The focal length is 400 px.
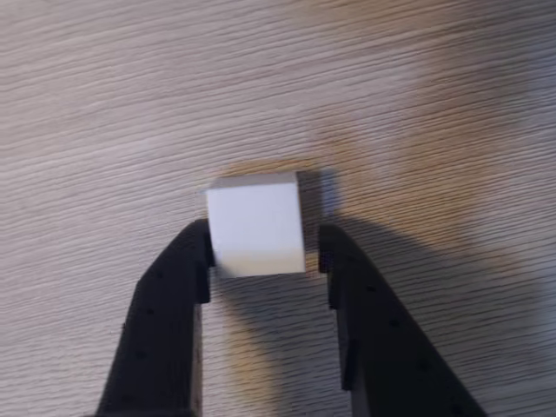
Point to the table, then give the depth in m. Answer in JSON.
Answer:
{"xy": [105, 88], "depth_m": 0.122}

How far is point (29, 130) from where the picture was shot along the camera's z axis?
122 mm

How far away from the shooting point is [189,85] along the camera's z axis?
0.122 metres

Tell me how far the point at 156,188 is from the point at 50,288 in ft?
0.190

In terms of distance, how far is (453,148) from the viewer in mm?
123

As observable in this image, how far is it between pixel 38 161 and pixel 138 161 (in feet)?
0.134

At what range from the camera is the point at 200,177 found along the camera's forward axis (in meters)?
0.124

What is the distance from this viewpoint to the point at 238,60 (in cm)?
12.1

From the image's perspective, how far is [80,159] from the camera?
123mm

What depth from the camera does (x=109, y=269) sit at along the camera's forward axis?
4.94 inches

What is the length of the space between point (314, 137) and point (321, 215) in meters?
0.025

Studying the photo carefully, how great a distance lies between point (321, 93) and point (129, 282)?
8.9 cm

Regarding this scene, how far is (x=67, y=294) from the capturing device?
126 mm

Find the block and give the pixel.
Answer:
(256, 224)

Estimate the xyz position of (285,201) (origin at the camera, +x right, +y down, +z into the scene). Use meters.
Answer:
(0.004, 0.001, 0.106)

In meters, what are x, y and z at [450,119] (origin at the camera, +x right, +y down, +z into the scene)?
(0.061, -0.026, 0.122)
